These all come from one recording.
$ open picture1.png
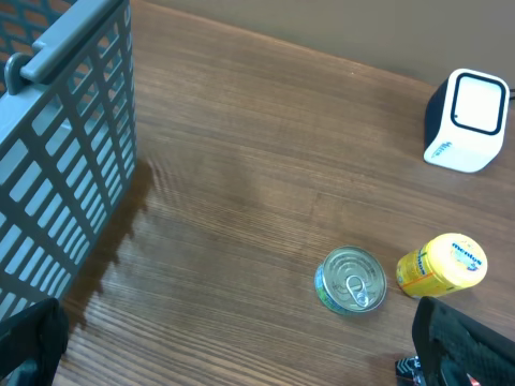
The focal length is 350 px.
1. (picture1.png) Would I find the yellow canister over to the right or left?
right
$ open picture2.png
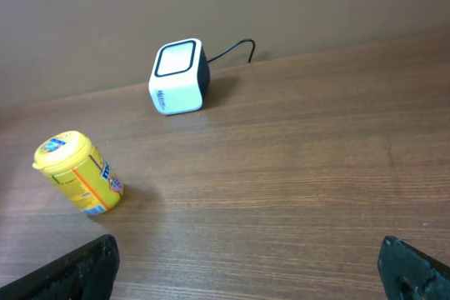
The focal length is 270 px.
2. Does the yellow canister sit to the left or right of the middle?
left
